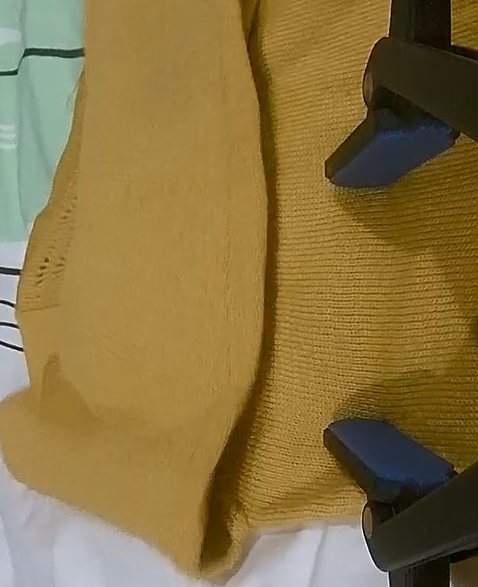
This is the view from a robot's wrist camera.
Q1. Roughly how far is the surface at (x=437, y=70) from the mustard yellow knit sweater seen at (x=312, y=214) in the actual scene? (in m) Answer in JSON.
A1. {"result_m": 0.075}

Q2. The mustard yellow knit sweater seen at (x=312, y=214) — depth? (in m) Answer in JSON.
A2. {"result_m": 0.152}

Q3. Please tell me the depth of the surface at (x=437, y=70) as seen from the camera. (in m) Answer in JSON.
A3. {"result_m": 0.079}

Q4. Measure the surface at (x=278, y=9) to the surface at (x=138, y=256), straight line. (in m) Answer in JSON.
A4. {"result_m": 0.091}

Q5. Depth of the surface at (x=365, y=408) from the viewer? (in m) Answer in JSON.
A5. {"result_m": 0.135}

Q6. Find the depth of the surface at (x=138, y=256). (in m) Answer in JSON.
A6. {"result_m": 0.193}

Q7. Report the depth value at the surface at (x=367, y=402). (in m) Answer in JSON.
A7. {"result_m": 0.135}

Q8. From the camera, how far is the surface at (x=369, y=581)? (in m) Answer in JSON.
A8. {"result_m": 0.123}

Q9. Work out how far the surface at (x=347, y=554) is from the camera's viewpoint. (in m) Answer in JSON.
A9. {"result_m": 0.129}

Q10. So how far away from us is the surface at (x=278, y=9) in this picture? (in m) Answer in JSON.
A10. {"result_m": 0.164}

